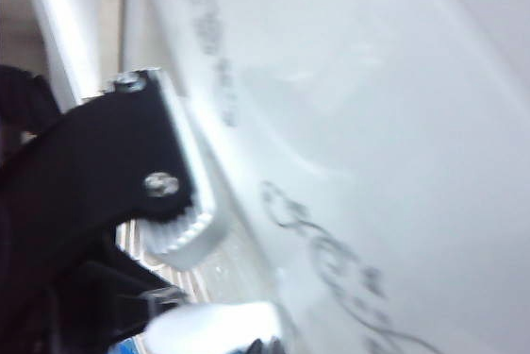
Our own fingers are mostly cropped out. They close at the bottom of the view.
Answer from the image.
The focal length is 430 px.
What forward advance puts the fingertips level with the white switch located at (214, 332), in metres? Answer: 0.036 metres
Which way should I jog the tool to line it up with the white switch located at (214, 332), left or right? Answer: Left
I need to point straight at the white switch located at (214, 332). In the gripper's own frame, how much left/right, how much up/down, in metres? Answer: 0.023 metres left and 0.042 metres down
